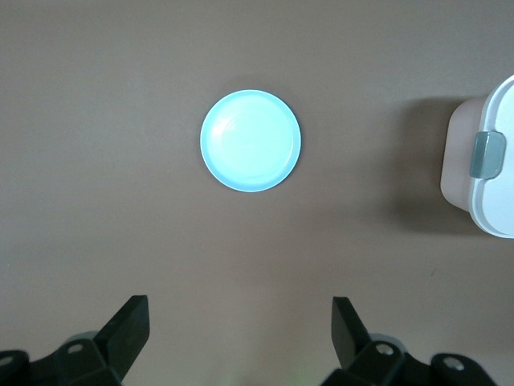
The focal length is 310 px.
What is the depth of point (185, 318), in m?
0.66
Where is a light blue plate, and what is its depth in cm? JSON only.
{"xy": [250, 140], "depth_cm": 58.4}
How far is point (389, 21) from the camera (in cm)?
54.5
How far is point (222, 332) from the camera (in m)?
0.66
